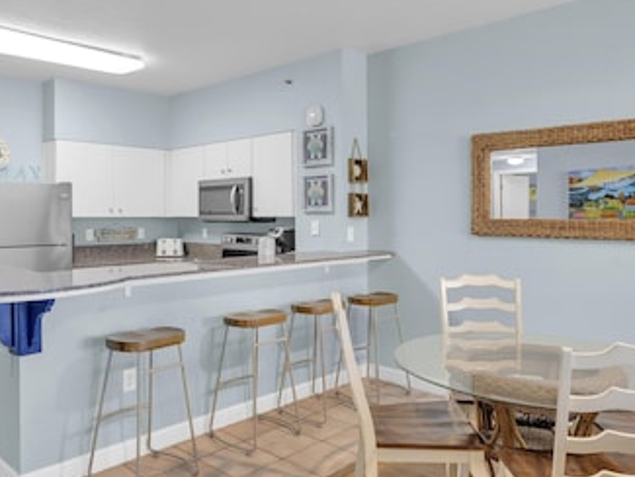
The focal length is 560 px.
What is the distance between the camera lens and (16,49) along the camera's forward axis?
3.81 m

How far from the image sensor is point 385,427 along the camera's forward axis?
2377 mm

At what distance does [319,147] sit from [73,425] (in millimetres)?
2600

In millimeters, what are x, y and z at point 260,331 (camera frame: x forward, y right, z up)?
(3729, -383, -601)

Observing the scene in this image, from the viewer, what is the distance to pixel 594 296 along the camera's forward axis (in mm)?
3403

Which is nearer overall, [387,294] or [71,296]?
[71,296]

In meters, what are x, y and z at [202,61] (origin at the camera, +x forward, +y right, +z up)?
(4.45, -0.95, 1.45)

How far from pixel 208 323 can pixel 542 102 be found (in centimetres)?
248

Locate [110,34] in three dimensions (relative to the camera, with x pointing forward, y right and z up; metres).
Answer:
(3.68, -1.43, 1.40)

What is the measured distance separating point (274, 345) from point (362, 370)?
988 mm

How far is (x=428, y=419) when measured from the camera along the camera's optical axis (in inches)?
97.0

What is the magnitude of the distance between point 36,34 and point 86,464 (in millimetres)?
2731

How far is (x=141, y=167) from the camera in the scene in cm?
550

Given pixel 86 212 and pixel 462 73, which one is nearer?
pixel 462 73

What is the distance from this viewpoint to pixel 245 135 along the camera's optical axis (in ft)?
16.4

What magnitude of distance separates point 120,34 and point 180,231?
2714 mm

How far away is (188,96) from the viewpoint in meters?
5.53

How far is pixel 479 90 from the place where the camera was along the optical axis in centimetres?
382

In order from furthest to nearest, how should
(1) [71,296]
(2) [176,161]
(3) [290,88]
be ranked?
(2) [176,161] > (3) [290,88] > (1) [71,296]

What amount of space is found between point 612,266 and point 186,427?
2629mm

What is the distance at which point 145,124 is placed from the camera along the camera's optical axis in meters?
5.52

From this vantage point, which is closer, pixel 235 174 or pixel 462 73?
pixel 462 73

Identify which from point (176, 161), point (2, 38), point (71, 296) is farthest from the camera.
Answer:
point (176, 161)
